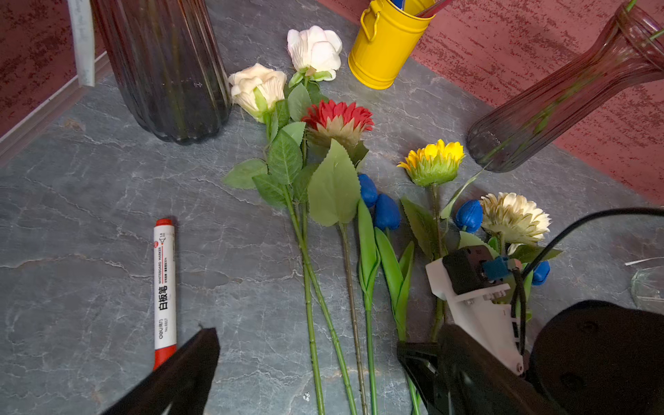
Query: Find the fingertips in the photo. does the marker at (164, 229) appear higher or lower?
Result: higher
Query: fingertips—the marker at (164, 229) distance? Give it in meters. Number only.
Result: 0.202
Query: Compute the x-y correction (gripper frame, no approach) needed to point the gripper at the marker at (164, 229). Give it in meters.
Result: left 0.155, down 0.030
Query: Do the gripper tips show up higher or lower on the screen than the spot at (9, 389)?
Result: higher
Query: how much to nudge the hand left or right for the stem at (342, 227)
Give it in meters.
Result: right 0.017
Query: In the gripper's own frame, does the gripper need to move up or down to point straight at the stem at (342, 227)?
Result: down
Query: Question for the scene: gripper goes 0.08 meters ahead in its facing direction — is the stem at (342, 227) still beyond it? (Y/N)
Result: Y
